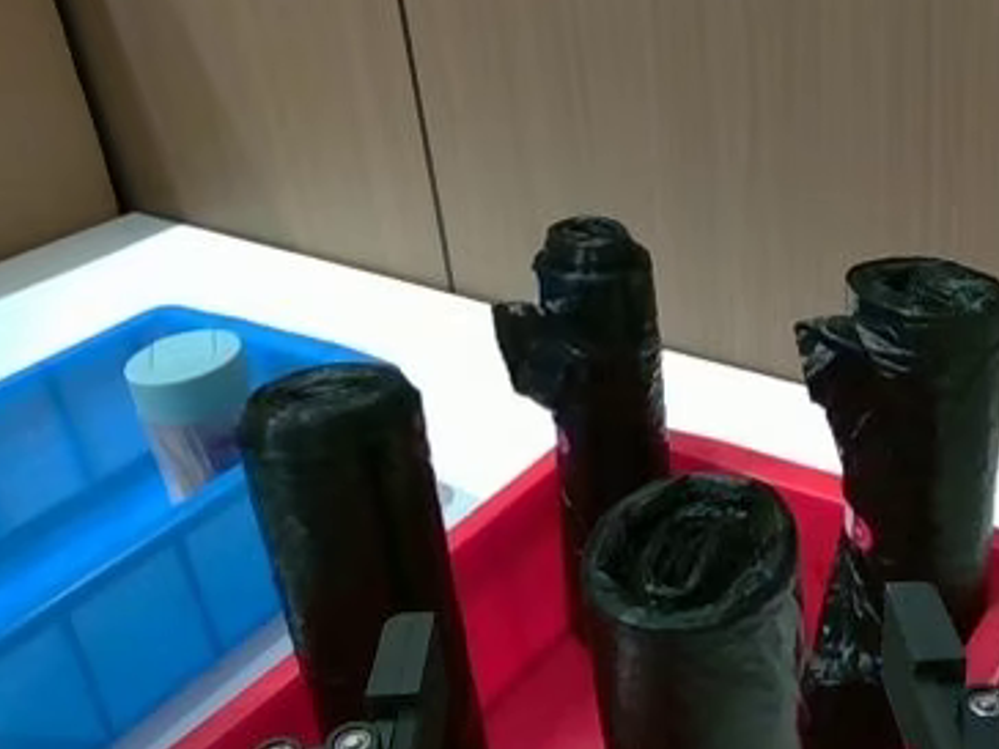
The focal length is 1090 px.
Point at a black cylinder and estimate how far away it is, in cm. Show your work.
Location: (692, 561)
Edge pixels: (595, 677), (798, 662)
Size in pixels = √((798 − 595)² + (677 − 662)²) = 204 px
Actual size ≈ 3.8 cm
Depth = focal length × actual size ÷ size in pixels = 1090 × 3.8 ÷ 204 = 20.3 cm
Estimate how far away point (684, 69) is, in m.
0.546
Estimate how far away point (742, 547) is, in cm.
20.6
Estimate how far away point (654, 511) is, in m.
0.217
